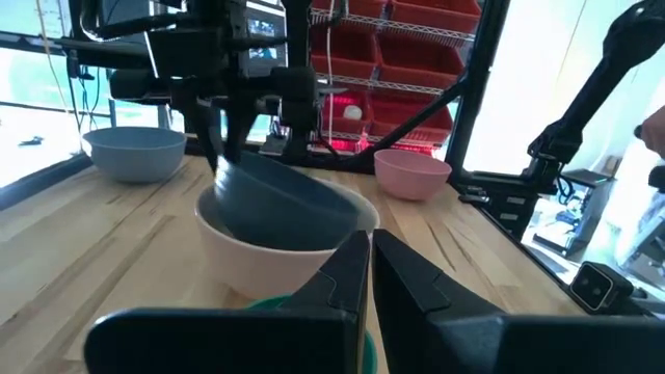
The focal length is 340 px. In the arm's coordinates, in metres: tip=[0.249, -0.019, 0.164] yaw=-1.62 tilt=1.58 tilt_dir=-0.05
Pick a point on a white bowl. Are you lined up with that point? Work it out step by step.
White bowl: pixel (264, 271)
Where the gripper would land if it went straight down: below the image
Error right in the image ≈ -0.056 m
Error up in the image ≈ 0.136 m
Image right, in the arm's axes = (cos(yaw), sin(yaw)) = (cos(-1.62), sin(-1.62)) = (-0.049, -0.999)
Image up, in the arm's axes = (-sin(yaw), cos(yaw)) = (0.999, -0.049)
Move = error right · image right + error up · image up = -0.056 · (-0.049, -0.999) + 0.136 · (0.999, -0.049) = (0.139, 0.049) m
New position = tip + move = (0.249, -0.019) + (0.139, 0.049) = (0.388, 0.030) m
Distance to move = √(0.139² + 0.049²) = 0.147 m
Lined up (within 0.02 m)? 0.147 ≥ 0.02, so no
